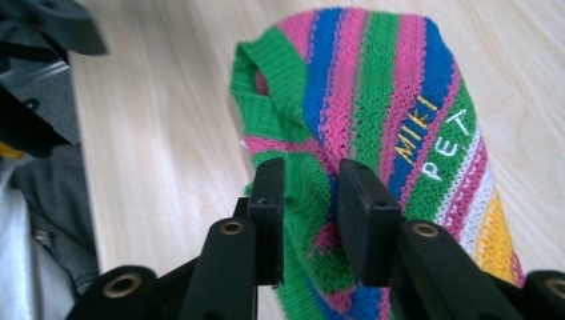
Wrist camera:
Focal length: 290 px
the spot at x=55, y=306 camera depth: 23.4 cm.
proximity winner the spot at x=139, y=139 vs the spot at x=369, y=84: The spot at x=369, y=84.
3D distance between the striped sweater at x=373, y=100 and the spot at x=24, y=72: 147.1 cm.
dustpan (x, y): Not in view.
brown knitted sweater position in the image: No brown knitted sweater in this image.
